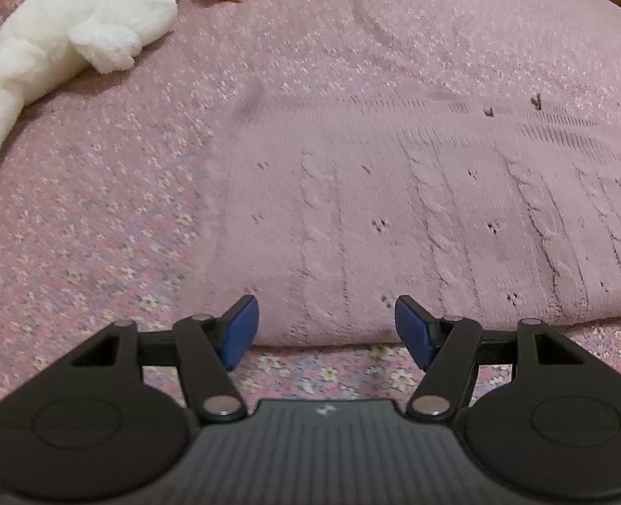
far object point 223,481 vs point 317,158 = point 317,158
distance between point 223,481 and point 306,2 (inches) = 25.1
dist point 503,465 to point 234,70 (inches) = 16.7
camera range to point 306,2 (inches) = 19.4
